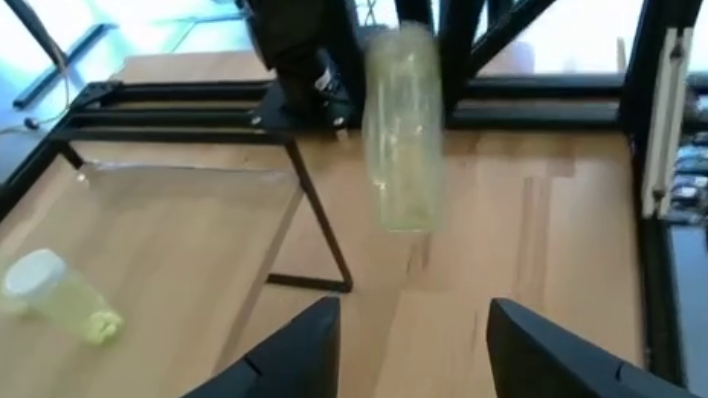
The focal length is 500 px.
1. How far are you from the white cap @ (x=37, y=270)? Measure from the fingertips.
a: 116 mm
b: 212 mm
b
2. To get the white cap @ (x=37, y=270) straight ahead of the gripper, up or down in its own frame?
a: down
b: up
a
